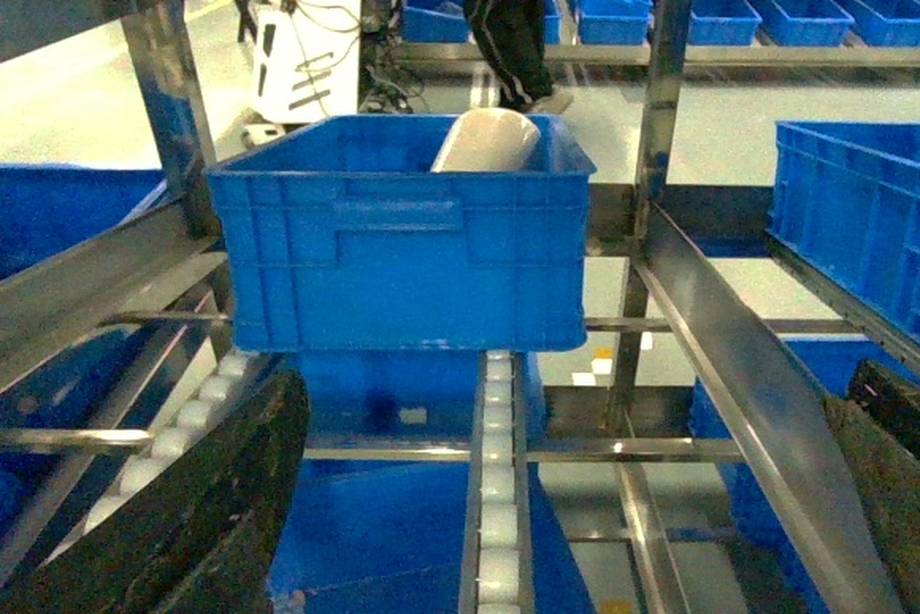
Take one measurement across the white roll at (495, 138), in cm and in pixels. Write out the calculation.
True size: about 12.0 cm
Opposite edges: (444, 140), (537, 138)
Size in pixels = sqrt((537 - 444)^2 + (140 - 138)^2) = 93 px
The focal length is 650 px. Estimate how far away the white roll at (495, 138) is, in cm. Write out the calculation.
Distance = focal length * true size / size in pixels = 650 * 12.0 / 93 = 83.9 cm
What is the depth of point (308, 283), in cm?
54.4
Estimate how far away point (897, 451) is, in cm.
8.8
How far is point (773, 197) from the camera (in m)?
0.940
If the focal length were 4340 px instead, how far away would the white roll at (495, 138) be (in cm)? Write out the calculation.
Distance = focal length * true size / size in pixels = 4340 * 12.0 / 93 = 560.0 cm
